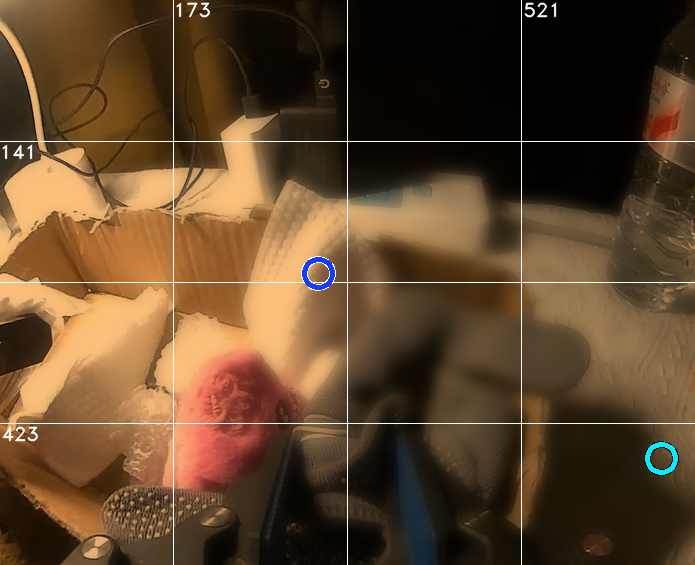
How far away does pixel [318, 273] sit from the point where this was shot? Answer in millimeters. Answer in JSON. {"estimate_mm": 156}
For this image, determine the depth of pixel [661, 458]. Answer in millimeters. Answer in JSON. {"estimate_mm": 141}
